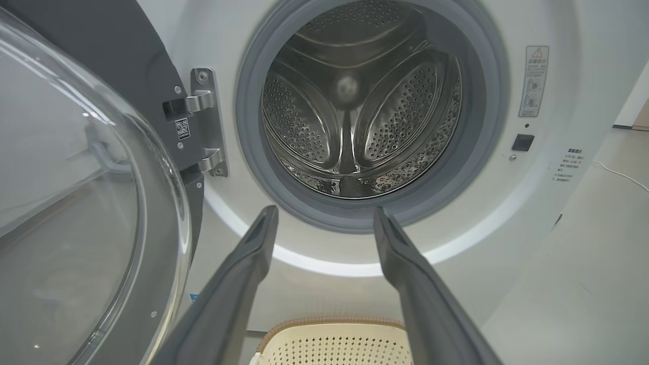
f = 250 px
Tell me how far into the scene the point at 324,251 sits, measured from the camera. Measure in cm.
The camera is 41.1 centimetres from the point at 324,251.
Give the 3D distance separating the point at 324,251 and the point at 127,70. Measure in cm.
Estimated: 33.9 centimetres.
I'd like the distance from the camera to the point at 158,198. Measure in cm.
Looks like 22.5 centimetres.
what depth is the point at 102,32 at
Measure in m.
The point at 102,32 sits about 0.168 metres away.
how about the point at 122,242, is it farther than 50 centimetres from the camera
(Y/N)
N
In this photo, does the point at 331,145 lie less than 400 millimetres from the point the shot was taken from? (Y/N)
N
